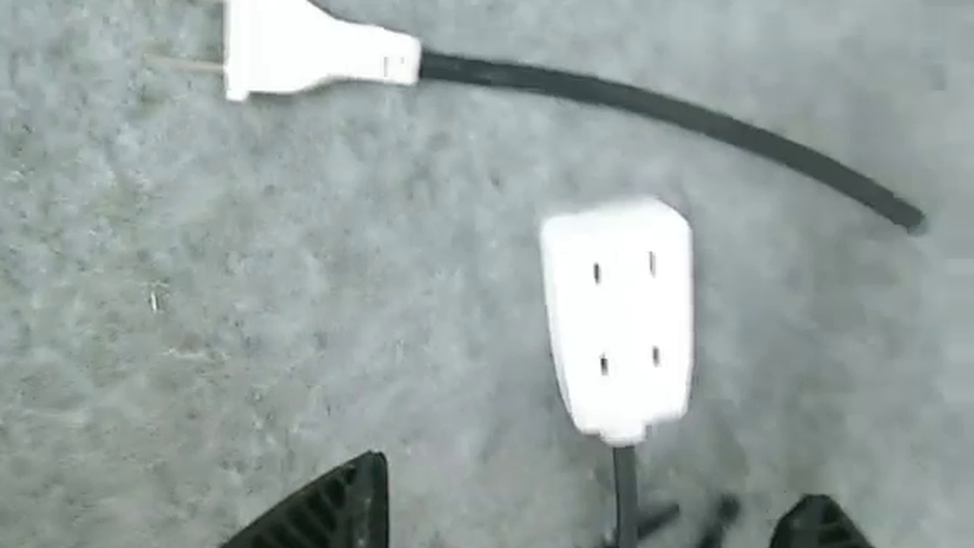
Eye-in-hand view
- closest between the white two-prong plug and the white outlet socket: white two-prong plug
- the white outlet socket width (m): 0.036
